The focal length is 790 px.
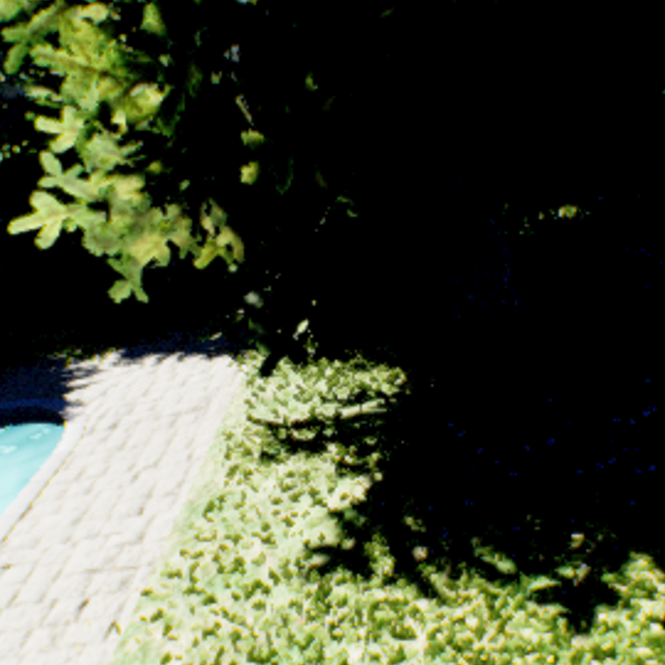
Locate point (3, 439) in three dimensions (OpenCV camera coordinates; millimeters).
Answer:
(-6153, 2049, 14547)

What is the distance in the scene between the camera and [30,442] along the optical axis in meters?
14.5

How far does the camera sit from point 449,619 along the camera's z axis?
6295 millimetres

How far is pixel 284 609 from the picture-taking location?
277 inches

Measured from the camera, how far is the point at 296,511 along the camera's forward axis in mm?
8587

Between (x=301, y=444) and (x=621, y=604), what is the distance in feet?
15.3

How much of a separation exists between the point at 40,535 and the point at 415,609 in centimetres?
518

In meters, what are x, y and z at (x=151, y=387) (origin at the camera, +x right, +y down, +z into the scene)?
(-3.11, 0.99, 13.38)

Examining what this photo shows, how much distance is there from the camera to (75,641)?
24.2ft

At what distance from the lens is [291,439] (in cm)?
1014

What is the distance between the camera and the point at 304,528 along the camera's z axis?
8233 millimetres

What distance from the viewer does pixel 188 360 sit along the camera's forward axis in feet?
46.7

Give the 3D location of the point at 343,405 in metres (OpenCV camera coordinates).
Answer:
(0.14, 1.03, 10.74)

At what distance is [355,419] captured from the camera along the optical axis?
10307mm
